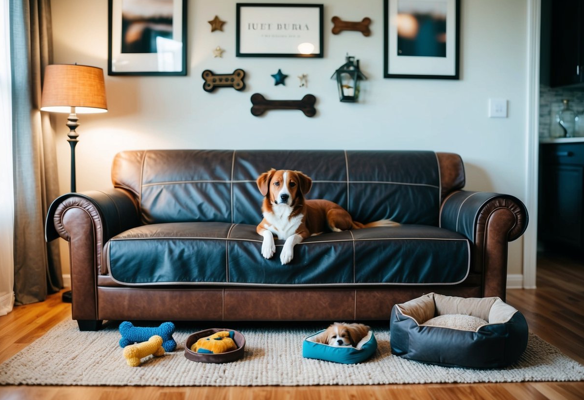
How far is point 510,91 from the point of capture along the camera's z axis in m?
3.52

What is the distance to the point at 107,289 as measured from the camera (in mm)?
2467

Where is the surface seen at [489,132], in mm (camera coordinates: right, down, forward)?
(1414, -485, 3521)

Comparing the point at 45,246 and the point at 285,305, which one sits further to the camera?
the point at 45,246

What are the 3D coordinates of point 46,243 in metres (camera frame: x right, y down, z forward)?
(-1.65, 0.30, 3.31)

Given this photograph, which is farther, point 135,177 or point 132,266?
point 135,177

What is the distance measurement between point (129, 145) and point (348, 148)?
1539mm

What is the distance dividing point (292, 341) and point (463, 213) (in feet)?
3.73

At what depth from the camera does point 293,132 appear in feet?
11.4

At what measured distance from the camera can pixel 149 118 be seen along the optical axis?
3444mm

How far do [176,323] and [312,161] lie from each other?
1287 millimetres

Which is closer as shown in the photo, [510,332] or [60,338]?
[510,332]

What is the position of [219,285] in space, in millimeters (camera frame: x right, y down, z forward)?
(-360, 425, 2437)

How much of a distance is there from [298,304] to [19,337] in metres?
1.37

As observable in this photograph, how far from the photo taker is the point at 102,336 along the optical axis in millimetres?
2433

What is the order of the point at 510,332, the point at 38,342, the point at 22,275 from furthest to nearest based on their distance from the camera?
the point at 22,275, the point at 38,342, the point at 510,332

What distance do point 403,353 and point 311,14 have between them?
2.37 m

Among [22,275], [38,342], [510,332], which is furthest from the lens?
[22,275]

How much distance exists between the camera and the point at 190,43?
11.3 ft

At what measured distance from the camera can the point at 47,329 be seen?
2.53 meters

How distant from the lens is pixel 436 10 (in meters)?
3.46

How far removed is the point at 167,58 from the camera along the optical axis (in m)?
3.41

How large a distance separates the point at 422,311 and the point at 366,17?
218 centimetres
